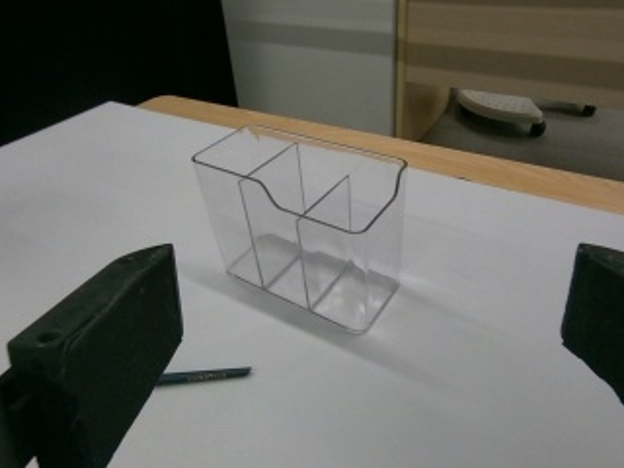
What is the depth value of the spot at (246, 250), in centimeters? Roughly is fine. 30 centimeters or so.
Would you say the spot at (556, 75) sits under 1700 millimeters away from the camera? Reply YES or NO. YES
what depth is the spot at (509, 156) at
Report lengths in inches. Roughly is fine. Looks like 63 inches.
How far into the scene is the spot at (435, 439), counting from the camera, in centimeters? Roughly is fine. The camera is 22 centimeters from the spot at (435, 439).
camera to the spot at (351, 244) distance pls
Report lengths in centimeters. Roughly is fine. Estimated at 23 centimeters.
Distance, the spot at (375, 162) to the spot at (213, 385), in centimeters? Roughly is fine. approx 17 centimeters
